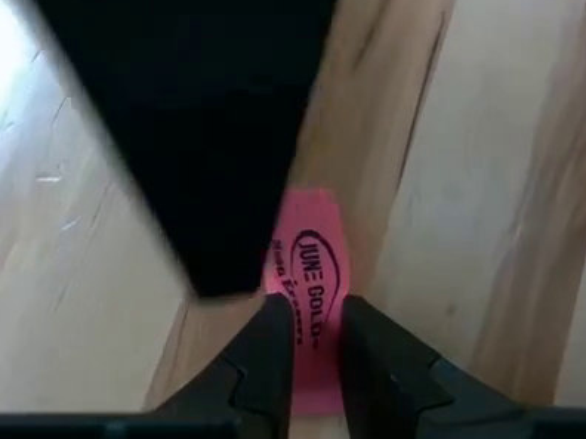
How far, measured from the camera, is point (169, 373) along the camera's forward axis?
0.115 meters

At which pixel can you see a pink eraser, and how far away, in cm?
[310, 271], 11.5 cm

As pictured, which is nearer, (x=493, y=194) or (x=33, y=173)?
(x=493, y=194)

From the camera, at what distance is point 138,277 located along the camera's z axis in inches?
4.89

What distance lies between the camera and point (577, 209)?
0.111 m

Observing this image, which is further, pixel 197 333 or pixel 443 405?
pixel 197 333

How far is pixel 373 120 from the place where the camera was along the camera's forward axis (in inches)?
4.97

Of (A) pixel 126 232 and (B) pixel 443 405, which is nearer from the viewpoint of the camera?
(B) pixel 443 405

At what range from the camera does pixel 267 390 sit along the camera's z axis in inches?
2.50

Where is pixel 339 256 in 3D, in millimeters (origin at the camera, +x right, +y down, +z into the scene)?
(11, 9, 115)

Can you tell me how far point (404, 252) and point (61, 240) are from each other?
9.3cm

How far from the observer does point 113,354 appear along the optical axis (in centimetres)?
11.9

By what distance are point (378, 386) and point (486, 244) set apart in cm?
5.4

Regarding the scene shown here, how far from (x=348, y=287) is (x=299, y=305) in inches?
0.48

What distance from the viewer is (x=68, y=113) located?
0.145 metres

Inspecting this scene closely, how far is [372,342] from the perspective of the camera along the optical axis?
0.263 ft

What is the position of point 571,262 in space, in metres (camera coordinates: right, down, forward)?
(0.062, 0.010, 0.108)

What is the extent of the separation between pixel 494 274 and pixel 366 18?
0.255 ft
